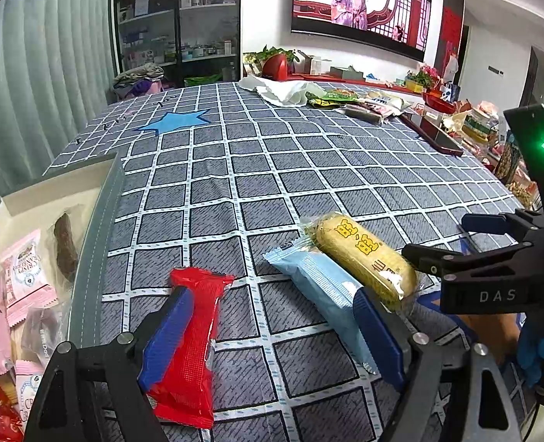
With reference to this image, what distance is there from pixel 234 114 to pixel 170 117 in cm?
11.1

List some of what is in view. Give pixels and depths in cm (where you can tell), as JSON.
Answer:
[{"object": "red snack pack", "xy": [190, 344], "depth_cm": 9.6}, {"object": "cream box", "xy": [47, 195]}, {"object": "yellow rice-cracker pack", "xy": [368, 259], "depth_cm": 13.8}, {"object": "light blue pack", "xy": [319, 292], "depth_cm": 12.3}]

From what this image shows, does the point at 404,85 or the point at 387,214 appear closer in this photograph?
the point at 387,214

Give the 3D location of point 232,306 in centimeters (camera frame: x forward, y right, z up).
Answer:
(12.9, -2.3, -4.9)

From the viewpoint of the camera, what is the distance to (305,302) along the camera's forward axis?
0.132 meters

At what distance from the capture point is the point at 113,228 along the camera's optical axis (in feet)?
0.552

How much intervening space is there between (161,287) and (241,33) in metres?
1.894

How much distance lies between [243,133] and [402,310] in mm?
258

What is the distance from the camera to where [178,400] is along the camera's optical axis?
2.98 inches

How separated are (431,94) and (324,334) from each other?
11.579 feet

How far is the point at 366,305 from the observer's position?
91 mm

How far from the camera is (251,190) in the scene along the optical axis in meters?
0.207

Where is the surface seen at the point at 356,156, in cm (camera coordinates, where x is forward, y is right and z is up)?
(26.3, 10.1, 7.7)

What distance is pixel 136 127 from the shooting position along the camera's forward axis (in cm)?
32.3

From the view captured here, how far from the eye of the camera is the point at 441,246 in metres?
0.166

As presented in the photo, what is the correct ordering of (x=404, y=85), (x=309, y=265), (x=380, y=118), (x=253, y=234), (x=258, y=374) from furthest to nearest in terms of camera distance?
(x=404, y=85) → (x=380, y=118) → (x=253, y=234) → (x=309, y=265) → (x=258, y=374)

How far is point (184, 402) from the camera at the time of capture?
0.248 ft

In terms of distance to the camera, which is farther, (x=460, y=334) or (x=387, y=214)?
(x=387, y=214)
